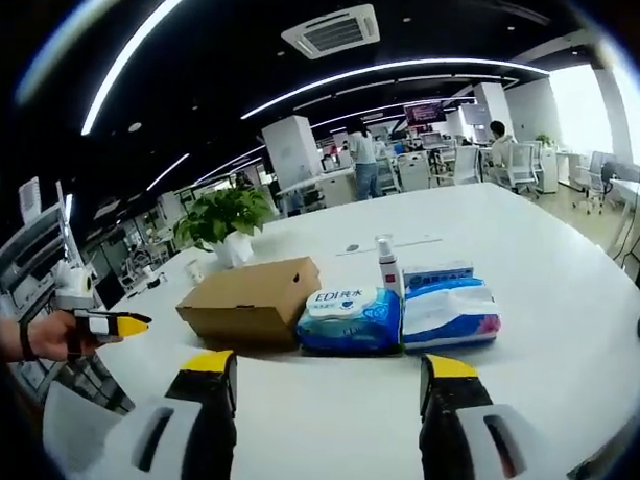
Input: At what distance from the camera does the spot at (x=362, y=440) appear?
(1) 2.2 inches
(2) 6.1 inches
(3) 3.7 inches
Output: (2)
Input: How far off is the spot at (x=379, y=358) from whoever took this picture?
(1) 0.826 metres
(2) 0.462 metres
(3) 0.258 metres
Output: (3)
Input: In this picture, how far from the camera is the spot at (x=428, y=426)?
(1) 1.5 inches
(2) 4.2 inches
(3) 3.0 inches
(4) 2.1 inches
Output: (4)
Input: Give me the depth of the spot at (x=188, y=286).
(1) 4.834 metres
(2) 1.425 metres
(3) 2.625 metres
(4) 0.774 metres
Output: (4)
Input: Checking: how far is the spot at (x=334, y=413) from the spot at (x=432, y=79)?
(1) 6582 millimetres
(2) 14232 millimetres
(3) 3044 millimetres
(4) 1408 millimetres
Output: (1)
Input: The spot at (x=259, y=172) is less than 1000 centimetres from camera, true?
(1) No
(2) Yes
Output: (2)
